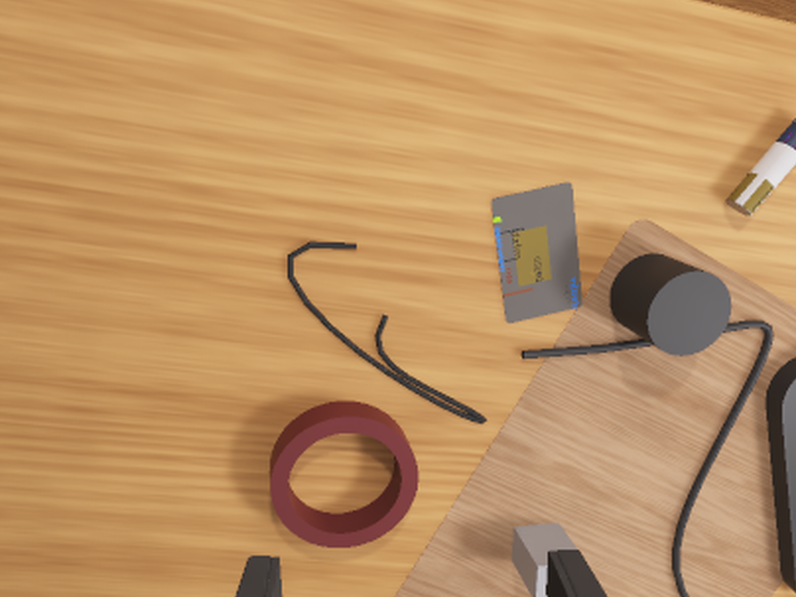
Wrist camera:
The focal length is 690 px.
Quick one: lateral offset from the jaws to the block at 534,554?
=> 11.4 cm to the right
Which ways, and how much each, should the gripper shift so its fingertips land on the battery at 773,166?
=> 25.4 cm to the right, 5.8 cm up, 32.5 cm forward
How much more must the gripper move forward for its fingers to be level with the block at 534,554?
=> 29.2 cm
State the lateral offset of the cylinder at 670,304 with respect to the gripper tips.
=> 18.1 cm to the right
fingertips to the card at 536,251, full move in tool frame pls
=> 10.7 cm to the right, 0.4 cm up, 32.0 cm forward
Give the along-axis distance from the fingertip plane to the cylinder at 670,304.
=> 28.4 cm
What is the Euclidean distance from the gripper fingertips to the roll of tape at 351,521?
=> 34.8 cm
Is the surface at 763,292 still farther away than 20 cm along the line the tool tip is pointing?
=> Yes
